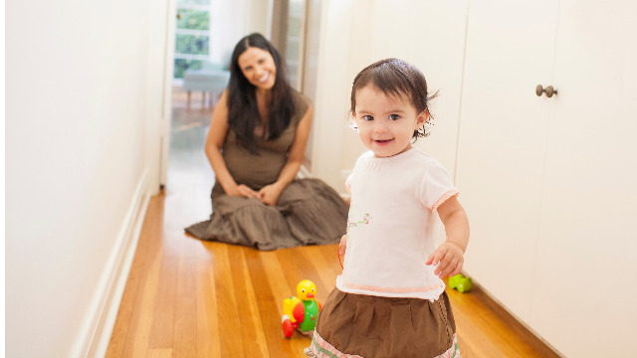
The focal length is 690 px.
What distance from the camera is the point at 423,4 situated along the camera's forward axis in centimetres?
270

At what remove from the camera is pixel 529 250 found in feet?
6.09

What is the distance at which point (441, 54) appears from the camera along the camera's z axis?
2.49 m

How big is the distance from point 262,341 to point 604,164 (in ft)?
3.20

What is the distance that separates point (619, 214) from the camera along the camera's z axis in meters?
1.47

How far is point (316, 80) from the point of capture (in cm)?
412

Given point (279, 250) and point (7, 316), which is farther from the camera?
point (279, 250)

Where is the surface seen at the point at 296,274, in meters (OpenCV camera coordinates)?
(-0.08, 0.34, 2.46)

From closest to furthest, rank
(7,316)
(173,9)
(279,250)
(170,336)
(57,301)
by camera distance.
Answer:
(7,316) < (57,301) < (170,336) < (279,250) < (173,9)

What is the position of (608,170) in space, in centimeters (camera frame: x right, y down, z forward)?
(63, -2, 150)

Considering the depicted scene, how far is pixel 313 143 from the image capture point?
3969 millimetres

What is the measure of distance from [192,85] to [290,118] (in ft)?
21.2

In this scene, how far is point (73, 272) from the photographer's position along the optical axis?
1475mm

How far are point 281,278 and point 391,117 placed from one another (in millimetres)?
1265

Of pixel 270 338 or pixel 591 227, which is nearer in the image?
pixel 591 227

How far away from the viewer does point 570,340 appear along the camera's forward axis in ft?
5.42

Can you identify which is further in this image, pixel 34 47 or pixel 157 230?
pixel 157 230

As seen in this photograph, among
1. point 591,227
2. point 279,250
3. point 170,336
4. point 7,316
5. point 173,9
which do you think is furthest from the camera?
point 173,9

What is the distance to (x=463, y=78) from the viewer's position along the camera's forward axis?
230 cm

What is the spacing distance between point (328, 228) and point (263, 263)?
1.61 feet

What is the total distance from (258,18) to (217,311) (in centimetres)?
710

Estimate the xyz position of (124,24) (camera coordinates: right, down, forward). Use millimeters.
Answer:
(-653, -522, 2320)

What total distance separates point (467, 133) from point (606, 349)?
94 cm
